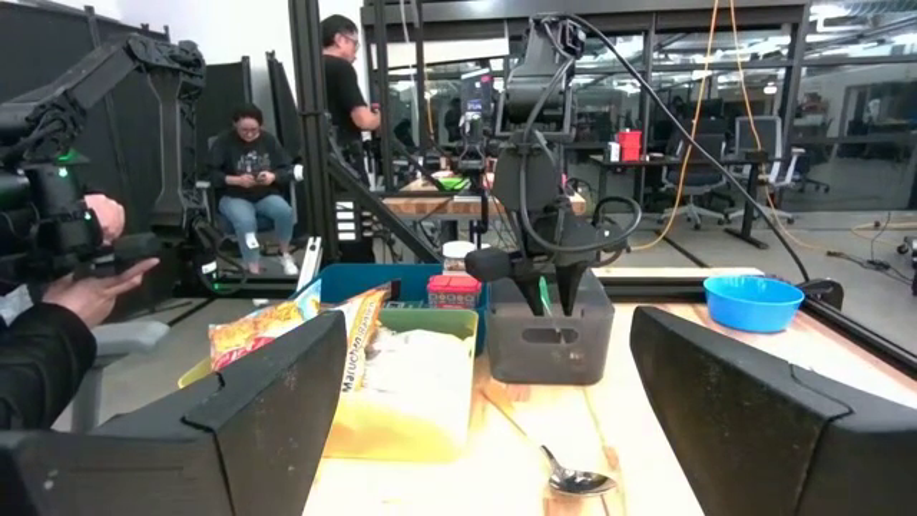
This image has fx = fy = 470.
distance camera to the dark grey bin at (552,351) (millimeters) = 494
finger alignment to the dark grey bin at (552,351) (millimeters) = 91 right, then 212 down
